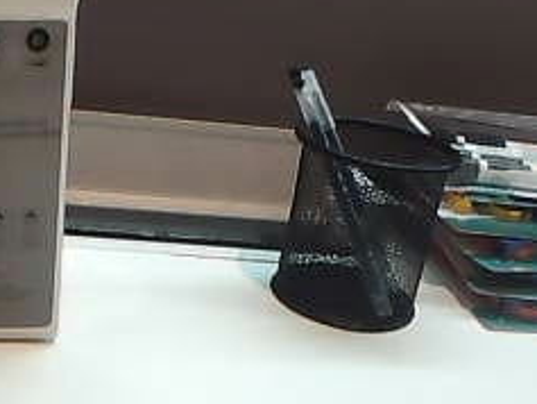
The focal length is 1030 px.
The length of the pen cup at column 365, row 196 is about 125 millimetres.
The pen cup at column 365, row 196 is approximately 77 millimetres in width.
